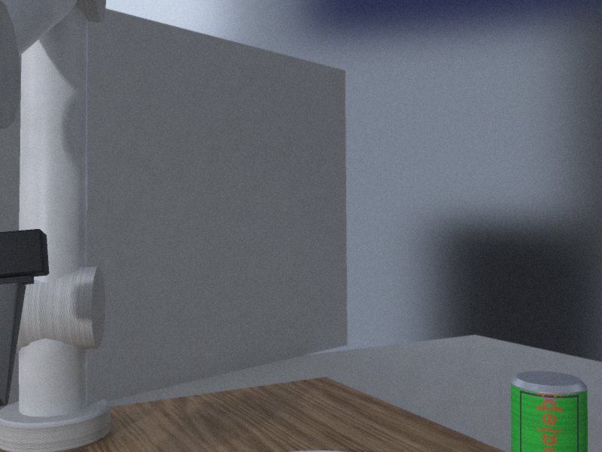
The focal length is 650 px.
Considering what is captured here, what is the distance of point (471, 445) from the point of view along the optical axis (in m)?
0.722

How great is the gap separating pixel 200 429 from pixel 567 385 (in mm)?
469

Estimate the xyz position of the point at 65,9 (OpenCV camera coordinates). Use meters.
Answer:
(-0.261, -0.240, 0.718)

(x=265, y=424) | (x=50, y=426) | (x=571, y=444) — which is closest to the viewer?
(x=571, y=444)

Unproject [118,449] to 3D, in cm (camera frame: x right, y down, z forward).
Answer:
(-20.3, 24.8, 72.0)

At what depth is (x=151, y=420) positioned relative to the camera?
2.697 feet

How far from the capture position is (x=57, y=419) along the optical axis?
0.714 metres

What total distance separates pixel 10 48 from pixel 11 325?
0.218m

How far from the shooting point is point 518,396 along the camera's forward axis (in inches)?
18.59

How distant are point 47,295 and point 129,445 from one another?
19.2 centimetres

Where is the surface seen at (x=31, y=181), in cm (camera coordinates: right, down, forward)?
(-30.7, -5.1, 73.8)

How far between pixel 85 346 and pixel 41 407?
80 millimetres

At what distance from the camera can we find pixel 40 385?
726 mm

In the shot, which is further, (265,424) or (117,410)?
(117,410)

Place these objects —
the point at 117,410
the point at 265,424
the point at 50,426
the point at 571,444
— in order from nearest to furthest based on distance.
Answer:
the point at 571,444, the point at 50,426, the point at 265,424, the point at 117,410

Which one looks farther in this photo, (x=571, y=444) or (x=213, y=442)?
(x=213, y=442)

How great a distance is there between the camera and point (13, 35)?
0.519 metres

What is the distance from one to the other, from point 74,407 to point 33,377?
0.058 m

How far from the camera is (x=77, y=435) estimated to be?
2.352ft

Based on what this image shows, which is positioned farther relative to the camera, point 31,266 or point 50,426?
point 50,426

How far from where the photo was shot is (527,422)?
0.465 meters

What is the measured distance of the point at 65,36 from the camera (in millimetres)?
758

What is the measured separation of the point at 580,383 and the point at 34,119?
0.623 m
